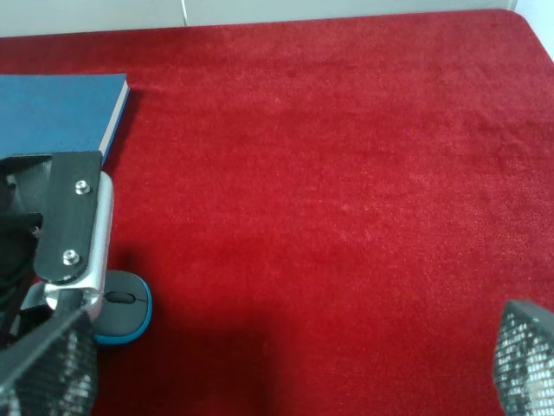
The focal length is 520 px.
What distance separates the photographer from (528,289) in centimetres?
38.5

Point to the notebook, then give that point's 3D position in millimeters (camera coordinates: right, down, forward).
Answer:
(56,107), at (-214, -101, 516)

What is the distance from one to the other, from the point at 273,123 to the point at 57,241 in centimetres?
30.4

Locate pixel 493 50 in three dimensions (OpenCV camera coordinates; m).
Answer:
(0.237, -0.174, 0.572)

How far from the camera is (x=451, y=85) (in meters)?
0.539

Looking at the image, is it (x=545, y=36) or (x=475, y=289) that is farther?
(x=545, y=36)

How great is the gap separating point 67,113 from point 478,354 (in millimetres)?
417

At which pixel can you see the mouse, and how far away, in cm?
(125, 316), 36.5 cm

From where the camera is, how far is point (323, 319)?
1.248 ft

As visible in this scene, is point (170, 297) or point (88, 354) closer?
point (88, 354)

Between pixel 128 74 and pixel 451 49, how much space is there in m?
0.359

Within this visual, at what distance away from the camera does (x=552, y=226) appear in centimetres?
41.8

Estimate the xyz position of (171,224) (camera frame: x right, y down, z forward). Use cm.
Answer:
(-8.8, 1.2, 44.6)

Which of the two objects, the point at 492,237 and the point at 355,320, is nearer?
the point at 355,320

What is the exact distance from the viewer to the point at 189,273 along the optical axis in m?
0.413

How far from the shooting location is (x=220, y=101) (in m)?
0.548

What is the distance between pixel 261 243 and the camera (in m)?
0.427

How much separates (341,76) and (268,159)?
142 millimetres

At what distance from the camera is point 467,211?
43.4cm
